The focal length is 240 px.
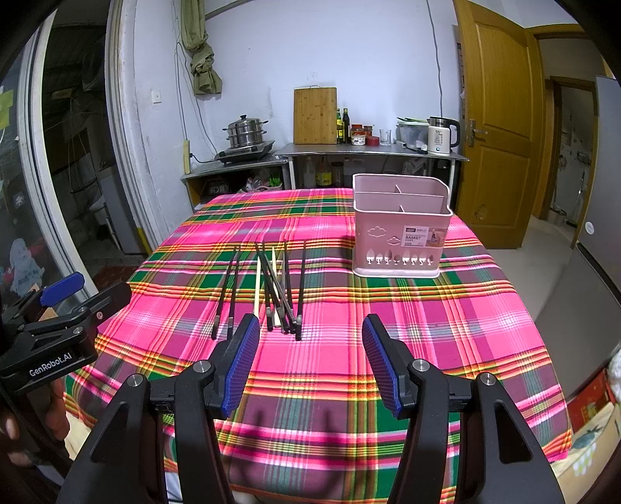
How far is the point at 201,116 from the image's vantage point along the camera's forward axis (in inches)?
57.37

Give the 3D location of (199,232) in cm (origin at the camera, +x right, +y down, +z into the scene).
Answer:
(-28.1, -7.3, 56.5)

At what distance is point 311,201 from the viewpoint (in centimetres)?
66.3

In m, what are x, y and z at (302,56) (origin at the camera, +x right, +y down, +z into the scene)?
(-0.053, -1.506, 1.272)

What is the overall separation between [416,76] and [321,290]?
6.027 feet

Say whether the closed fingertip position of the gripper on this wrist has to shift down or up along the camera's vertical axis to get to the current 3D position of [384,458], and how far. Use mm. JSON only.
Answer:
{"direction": "down", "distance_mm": 145}

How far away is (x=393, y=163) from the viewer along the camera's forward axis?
1572 mm

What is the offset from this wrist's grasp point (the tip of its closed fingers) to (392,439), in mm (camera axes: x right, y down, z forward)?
(78, 133, 40)

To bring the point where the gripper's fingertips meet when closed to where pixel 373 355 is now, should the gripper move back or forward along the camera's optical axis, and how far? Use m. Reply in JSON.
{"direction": "back", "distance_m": 0.033}

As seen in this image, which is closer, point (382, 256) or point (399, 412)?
point (399, 412)

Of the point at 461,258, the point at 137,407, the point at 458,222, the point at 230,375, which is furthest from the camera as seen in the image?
the point at 458,222

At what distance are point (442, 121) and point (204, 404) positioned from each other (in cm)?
155.9

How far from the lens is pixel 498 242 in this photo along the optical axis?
1.520 meters

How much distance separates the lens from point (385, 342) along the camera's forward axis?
0.091 metres

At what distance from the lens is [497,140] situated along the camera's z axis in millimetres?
1088

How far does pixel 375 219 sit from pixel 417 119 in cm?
166.5

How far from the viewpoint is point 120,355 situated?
25.8cm

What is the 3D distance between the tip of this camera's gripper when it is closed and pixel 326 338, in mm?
164

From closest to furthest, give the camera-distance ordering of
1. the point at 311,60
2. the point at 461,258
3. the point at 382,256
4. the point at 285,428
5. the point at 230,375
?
the point at 230,375
the point at 285,428
the point at 382,256
the point at 461,258
the point at 311,60

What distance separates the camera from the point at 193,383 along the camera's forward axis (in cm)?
6.6

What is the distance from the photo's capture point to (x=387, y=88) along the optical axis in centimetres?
134.0

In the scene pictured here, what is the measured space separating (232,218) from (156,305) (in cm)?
33.6

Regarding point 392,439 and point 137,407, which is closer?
point 137,407

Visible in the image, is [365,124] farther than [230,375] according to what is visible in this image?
Yes

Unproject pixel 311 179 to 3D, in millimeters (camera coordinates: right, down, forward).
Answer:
(16, -593, 1669)

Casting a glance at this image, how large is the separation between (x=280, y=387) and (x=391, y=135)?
5.742 ft

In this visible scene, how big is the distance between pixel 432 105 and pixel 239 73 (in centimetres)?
150.2
